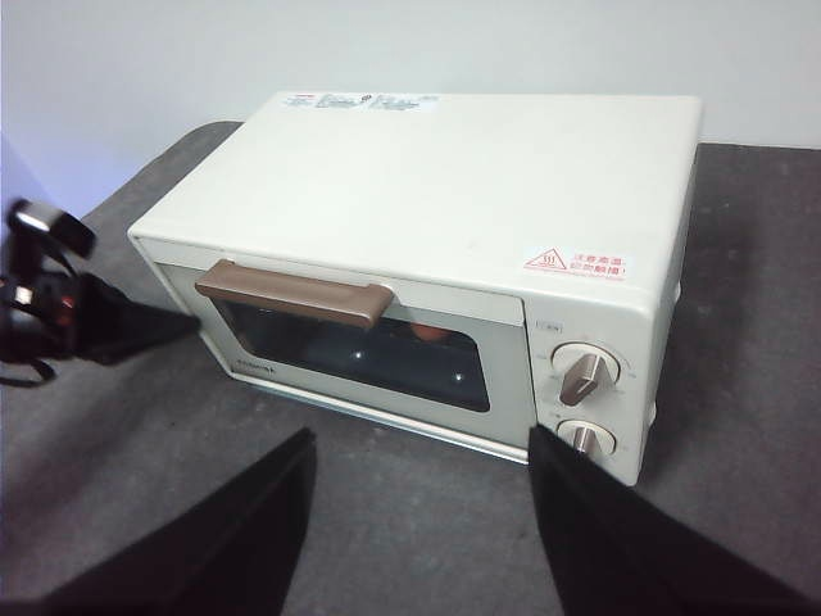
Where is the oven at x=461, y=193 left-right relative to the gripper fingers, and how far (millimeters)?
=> right 25
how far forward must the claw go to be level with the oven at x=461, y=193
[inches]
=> 10.4
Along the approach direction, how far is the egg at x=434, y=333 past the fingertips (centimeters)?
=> 23.5
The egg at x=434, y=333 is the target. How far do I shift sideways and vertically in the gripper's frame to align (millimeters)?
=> right 8; down 78
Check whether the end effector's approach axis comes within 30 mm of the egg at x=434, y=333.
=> no
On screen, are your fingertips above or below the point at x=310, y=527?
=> above
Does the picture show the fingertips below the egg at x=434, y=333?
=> yes
